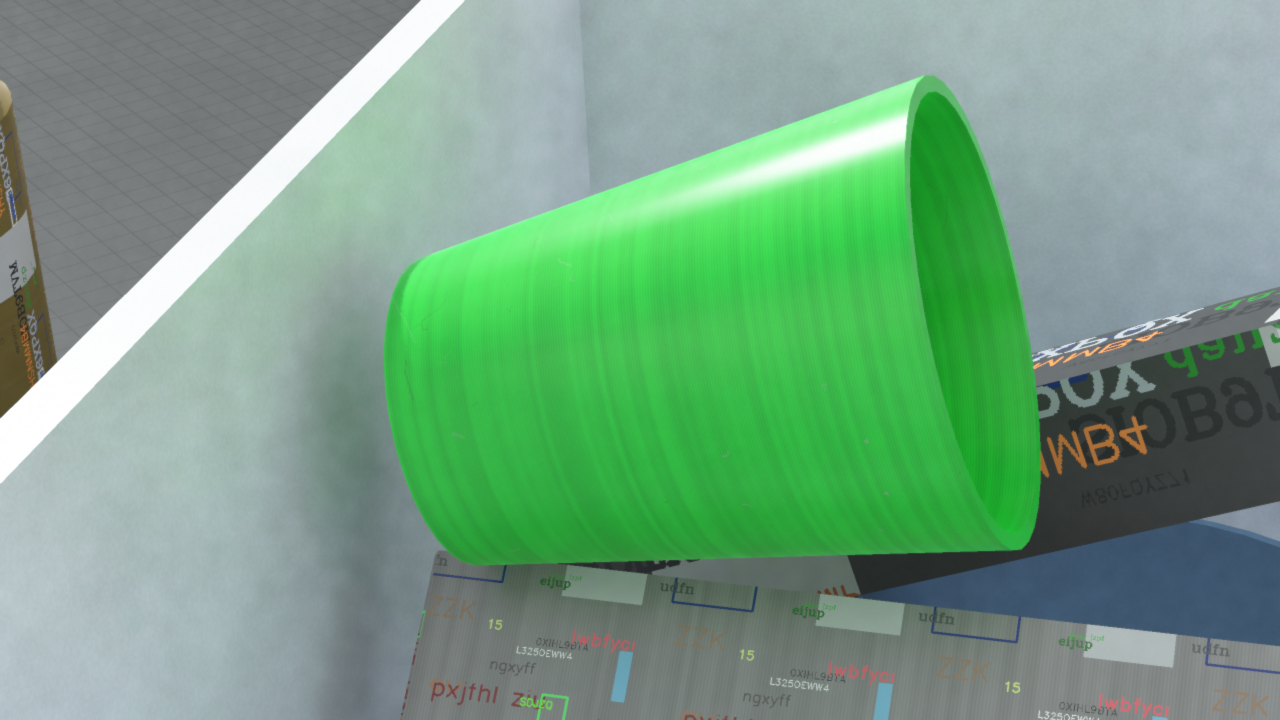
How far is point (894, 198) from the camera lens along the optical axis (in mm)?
422

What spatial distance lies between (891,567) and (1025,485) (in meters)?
0.074

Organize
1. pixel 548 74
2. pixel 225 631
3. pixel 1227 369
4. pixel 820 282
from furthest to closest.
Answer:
pixel 548 74, pixel 1227 369, pixel 225 631, pixel 820 282

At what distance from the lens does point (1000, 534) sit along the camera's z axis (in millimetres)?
442

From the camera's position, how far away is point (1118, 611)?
1.991ft

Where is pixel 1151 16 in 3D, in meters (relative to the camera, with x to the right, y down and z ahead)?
(0.119, -0.080, 0.589)

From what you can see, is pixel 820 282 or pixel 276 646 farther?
pixel 276 646

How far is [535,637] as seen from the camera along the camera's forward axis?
486 mm

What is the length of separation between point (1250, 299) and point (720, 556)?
14.2 centimetres

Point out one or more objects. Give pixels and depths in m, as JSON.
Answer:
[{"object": "cup", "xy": [732, 358], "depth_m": 0.432}]

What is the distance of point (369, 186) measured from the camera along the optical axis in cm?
50.1

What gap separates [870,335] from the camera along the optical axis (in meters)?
0.420

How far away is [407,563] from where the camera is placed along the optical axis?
54.2cm

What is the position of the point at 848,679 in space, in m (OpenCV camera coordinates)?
(0.039, 0.060, 0.470)

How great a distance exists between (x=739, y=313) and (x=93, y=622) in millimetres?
119

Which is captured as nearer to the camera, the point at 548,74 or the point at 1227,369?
the point at 1227,369

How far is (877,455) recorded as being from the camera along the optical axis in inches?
16.81

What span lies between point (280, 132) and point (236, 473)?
1.619 ft
